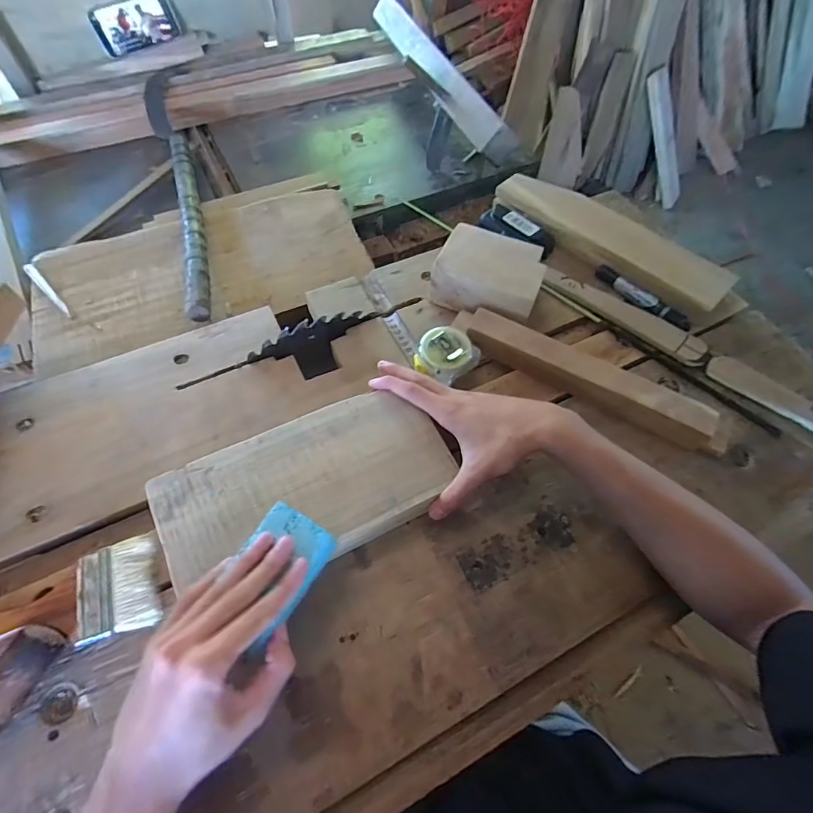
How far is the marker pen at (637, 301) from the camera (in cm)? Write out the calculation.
Edge pixels: (595, 270), (690, 330)
Physical size parallel to the image plane ≈ 14.6 cm
Size in pixels = √((690 - 595)² + (330 - 270)²) = 112 px
Focal length ≈ 450 px
Distance = focal length × physical size / size in pixels = 450 × 14.6 / 112 = 58.7 cm
